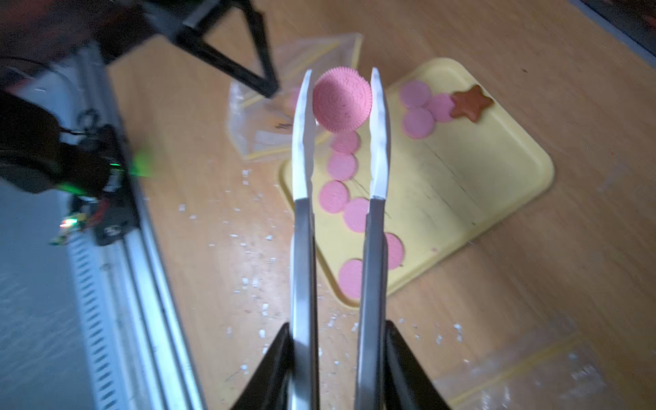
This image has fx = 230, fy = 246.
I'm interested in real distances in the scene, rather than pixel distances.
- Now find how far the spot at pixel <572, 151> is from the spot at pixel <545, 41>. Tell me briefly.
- Approximately 16.2 cm.
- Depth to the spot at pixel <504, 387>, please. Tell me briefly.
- I'd say 23.8 cm.
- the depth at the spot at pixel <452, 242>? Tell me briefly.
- Roughly 28.0 cm from the viewpoint.
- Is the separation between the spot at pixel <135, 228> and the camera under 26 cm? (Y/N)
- N
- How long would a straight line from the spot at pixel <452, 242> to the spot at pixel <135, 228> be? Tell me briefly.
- I get 45.4 cm.
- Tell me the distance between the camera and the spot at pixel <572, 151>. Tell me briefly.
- Somewhere near 28.6 cm.
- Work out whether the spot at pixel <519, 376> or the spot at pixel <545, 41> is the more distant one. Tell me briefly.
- It would be the spot at pixel <545, 41>.
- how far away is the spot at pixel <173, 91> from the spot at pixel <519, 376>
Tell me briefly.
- Approximately 62.4 cm.
